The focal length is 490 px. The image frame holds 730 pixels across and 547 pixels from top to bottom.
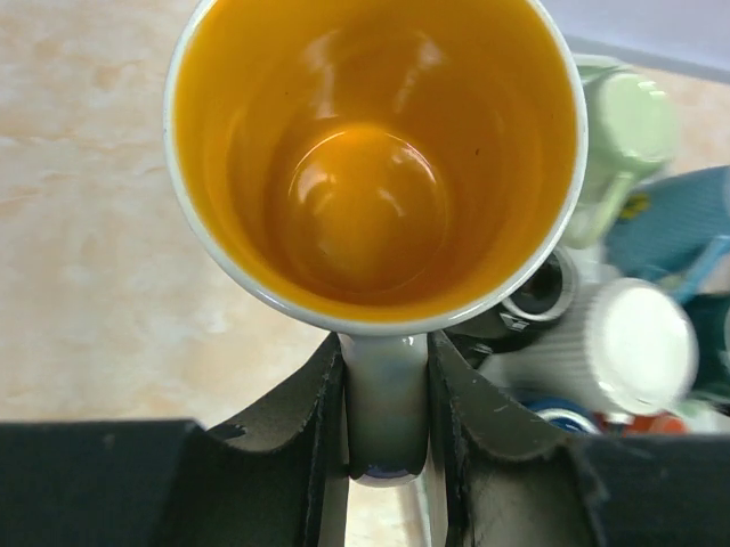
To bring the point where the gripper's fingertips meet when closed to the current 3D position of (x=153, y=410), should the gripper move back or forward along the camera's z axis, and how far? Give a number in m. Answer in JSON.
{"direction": "forward", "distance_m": 0.153}

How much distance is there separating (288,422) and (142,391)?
0.260 metres

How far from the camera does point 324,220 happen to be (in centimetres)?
14.8

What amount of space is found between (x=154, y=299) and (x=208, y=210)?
0.242 meters

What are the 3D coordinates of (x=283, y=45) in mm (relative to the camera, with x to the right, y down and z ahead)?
(-19, -54, 117)

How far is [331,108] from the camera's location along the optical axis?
14.1cm

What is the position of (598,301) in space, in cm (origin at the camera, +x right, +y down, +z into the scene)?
(14.3, 1.7, 29.4)

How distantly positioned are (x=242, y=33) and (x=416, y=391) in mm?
88

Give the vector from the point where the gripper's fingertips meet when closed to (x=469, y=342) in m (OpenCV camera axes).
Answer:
(0.053, 0.020, 0.132)

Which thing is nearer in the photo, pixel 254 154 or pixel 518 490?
pixel 518 490

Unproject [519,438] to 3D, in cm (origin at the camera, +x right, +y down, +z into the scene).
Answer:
(2.1, 2.3, 6.7)

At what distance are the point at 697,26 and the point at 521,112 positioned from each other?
514mm

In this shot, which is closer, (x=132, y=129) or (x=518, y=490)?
(x=518, y=490)

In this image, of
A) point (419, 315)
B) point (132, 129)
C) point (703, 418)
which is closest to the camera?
point (419, 315)

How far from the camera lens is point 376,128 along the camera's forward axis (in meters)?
0.149

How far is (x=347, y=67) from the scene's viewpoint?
0.432 ft

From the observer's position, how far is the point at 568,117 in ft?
0.336

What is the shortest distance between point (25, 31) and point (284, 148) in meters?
0.296

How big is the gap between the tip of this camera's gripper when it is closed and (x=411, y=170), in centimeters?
5.2

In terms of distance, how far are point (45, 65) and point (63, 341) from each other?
0.178 meters

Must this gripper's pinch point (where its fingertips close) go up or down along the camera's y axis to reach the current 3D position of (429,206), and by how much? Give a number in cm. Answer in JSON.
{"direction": "up", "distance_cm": 4.0}

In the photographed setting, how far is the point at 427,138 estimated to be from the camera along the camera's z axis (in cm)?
14.5

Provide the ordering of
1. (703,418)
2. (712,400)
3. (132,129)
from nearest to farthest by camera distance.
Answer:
(132,129) → (712,400) → (703,418)

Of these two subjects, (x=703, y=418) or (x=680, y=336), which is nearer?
(x=680, y=336)

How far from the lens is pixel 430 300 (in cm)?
10.9

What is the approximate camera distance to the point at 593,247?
41.8cm

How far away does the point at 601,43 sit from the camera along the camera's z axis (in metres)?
0.491
